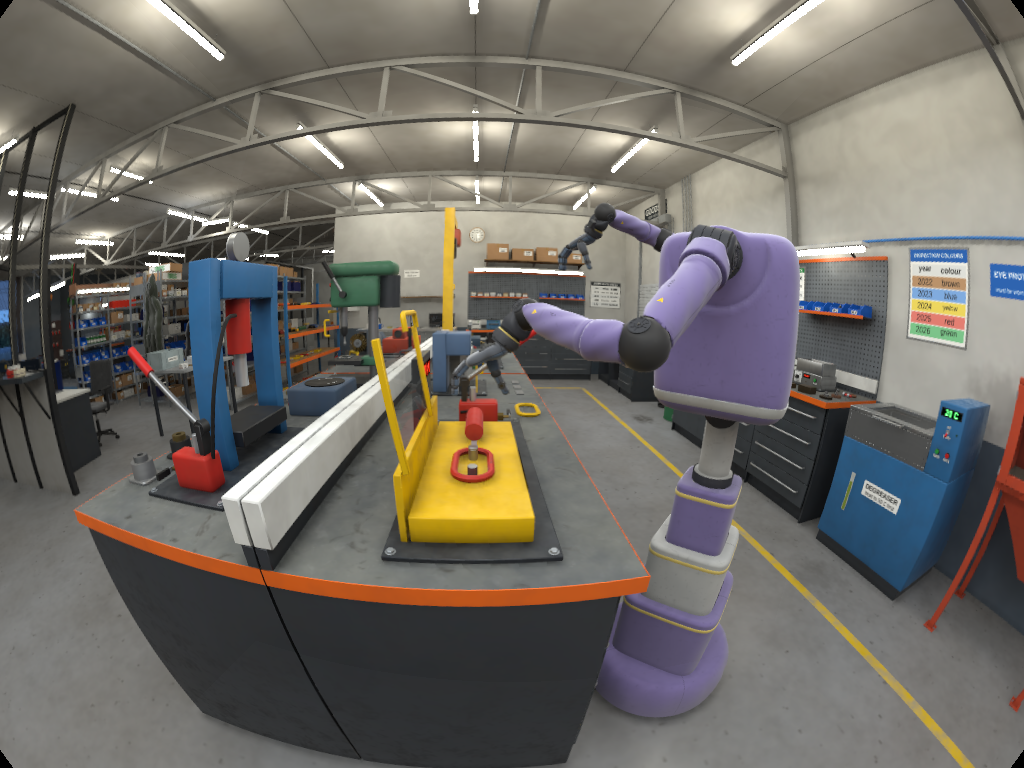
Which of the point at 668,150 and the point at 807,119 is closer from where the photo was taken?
the point at 807,119

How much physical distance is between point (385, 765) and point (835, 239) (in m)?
4.23

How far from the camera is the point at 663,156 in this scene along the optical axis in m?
3.95

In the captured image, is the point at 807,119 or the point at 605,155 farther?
the point at 605,155

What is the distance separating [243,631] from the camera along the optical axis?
573 millimetres

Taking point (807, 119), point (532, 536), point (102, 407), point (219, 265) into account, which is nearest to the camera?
point (532, 536)

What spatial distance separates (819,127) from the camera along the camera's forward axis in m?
2.02

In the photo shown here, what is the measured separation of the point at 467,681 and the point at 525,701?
0.17 meters

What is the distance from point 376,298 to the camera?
1.94 m

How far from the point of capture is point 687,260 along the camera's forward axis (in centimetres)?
64.8

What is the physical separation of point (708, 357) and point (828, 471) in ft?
7.40

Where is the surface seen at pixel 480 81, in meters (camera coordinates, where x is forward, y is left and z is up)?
(2.573, 0.275, 2.643)

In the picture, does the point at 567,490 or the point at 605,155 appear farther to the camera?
the point at 605,155

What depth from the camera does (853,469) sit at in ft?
5.23

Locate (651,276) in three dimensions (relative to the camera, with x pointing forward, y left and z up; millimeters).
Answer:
(6060, -2403, 1852)

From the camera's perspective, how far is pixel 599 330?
0.62m

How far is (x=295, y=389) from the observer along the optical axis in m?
1.42

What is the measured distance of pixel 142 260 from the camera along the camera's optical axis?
758.9cm

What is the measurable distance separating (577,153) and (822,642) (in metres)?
5.28

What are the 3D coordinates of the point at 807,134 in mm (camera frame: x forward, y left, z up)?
(2192, -2723, 2299)

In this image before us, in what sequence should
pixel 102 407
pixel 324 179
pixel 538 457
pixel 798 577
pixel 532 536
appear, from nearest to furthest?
pixel 532 536 → pixel 538 457 → pixel 798 577 → pixel 102 407 → pixel 324 179

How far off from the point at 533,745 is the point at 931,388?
116.82 inches

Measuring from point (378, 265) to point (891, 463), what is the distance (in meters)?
3.06
